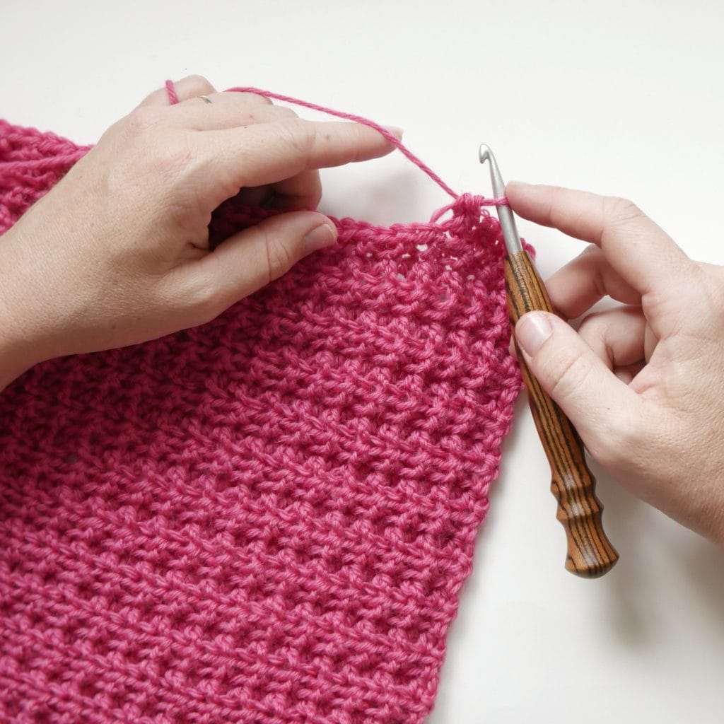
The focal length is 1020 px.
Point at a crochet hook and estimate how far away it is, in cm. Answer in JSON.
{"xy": [548, 411], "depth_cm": 37.2}
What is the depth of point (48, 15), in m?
0.44
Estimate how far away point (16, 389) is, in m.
0.40
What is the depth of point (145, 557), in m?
0.38
